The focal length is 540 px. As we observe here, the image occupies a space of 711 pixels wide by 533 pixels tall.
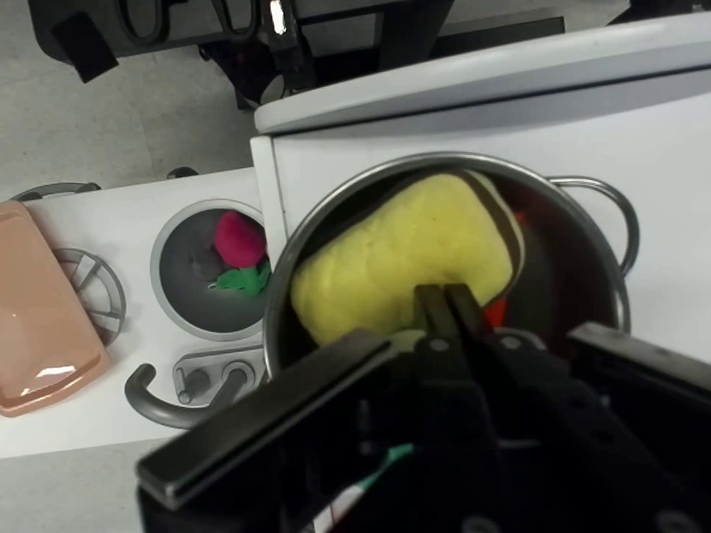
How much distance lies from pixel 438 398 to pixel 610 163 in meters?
0.170

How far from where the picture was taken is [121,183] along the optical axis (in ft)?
3.471

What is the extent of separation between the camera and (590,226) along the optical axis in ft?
0.630

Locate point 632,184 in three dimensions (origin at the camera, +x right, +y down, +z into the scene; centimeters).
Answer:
(11.6, -3.4, 22.8)

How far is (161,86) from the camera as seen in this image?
40.55 inches

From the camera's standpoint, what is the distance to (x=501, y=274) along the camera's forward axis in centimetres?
17.2

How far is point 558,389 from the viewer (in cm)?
10.3

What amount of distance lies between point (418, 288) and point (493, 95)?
0.094m

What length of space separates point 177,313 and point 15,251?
0.185 metres

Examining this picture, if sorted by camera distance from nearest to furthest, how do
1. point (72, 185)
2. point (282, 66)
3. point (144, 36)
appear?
point (282, 66), point (144, 36), point (72, 185)

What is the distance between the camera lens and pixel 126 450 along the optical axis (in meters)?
1.100

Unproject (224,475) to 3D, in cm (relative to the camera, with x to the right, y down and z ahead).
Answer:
(-2.1, 3.4, 8.7)

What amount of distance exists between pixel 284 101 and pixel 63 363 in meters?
0.531

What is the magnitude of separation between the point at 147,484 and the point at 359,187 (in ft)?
0.405

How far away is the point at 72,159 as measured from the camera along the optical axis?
105.9cm

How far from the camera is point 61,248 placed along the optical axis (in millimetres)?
611

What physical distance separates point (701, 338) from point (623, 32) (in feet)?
0.467

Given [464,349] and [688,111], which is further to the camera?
[688,111]

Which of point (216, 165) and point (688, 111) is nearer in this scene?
point (688, 111)

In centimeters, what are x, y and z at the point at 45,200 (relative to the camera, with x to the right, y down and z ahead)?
(-34.9, -7.5, 61.0)

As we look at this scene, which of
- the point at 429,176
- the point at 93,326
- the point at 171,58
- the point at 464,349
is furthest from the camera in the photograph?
the point at 171,58

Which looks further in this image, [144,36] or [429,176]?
[144,36]

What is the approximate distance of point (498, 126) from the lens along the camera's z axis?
22.6cm
